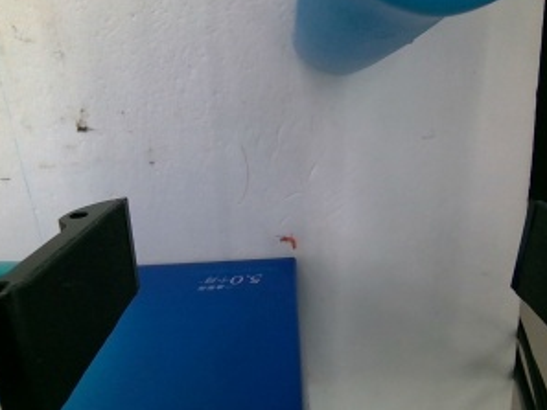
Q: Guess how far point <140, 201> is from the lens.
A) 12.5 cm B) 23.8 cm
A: B) 23.8 cm
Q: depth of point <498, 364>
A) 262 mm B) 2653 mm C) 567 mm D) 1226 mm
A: A) 262 mm
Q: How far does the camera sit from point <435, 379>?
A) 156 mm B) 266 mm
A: B) 266 mm
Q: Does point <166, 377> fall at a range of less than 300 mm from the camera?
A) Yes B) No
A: A) Yes
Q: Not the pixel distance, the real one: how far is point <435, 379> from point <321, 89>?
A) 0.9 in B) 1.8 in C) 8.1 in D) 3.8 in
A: C) 8.1 in
